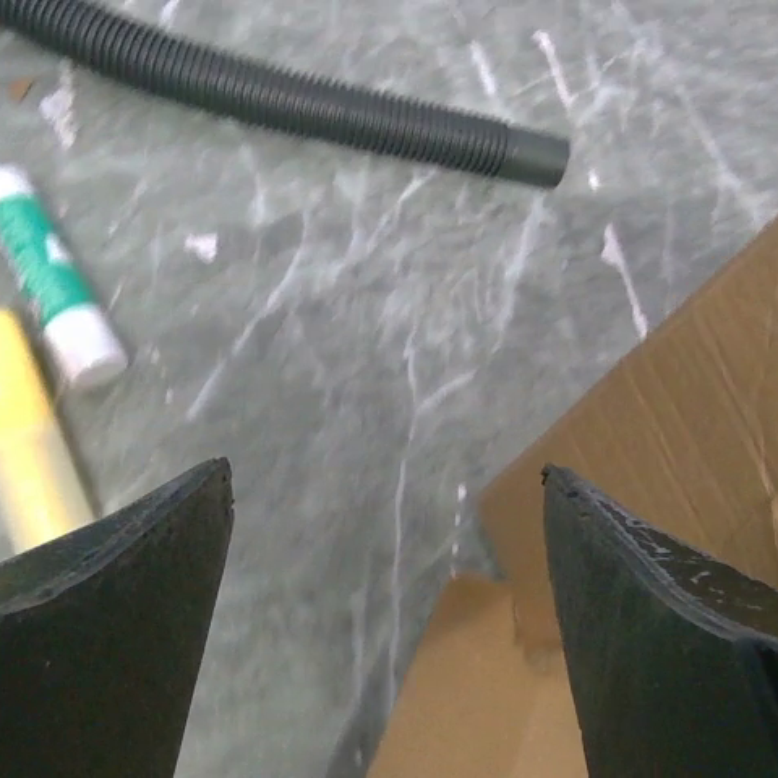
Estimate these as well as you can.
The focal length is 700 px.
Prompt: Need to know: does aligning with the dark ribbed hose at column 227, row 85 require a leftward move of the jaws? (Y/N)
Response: Y

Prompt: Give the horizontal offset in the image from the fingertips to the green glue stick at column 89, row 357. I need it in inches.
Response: About 4.0 inches left, I think.

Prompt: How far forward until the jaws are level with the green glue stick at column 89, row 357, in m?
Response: Around 0.071 meters forward.

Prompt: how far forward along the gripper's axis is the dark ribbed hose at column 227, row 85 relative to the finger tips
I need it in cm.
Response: The dark ribbed hose at column 227, row 85 is 18.7 centimeters ahead.

